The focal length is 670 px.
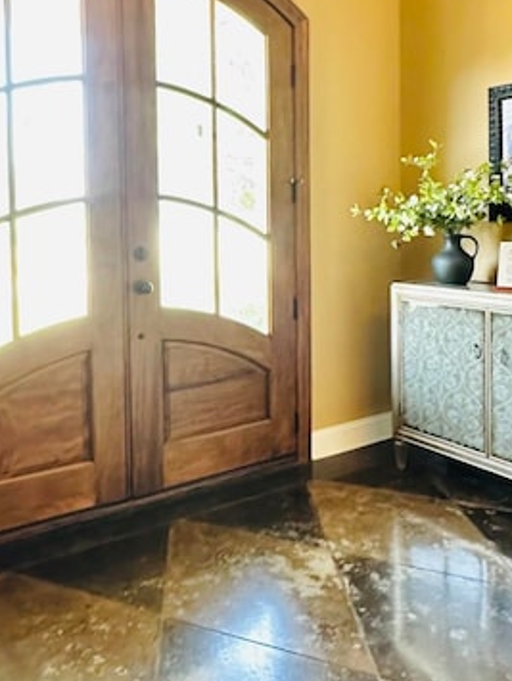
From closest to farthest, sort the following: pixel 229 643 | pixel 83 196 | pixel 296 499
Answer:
pixel 229 643
pixel 83 196
pixel 296 499

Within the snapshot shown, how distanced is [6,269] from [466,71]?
7.33 feet

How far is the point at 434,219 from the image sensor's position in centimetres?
293

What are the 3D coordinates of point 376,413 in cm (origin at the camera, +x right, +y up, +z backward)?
(59, -33, -354)

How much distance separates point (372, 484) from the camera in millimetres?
3111

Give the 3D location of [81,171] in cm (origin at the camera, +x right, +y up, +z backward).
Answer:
(-65, 64, -238)

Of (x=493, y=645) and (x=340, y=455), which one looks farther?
(x=340, y=455)

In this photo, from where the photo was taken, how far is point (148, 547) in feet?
8.33

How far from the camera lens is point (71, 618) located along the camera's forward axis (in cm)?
212

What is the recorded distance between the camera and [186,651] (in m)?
1.99

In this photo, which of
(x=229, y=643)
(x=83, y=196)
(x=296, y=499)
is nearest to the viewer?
(x=229, y=643)

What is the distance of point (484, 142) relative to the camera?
10.0 ft

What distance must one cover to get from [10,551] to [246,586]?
33.3 inches

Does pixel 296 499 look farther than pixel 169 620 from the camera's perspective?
Yes

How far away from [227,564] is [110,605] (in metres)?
0.43

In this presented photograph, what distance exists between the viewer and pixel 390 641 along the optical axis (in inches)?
81.0

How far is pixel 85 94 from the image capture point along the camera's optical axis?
2329 mm

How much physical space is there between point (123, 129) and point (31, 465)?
1281mm

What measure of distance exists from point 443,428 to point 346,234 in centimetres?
97

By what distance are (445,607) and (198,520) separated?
3.15 feet

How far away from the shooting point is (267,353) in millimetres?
3041

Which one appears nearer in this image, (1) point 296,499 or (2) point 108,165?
(2) point 108,165

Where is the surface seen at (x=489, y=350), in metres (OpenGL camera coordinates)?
(0.90, -0.01, -2.76)
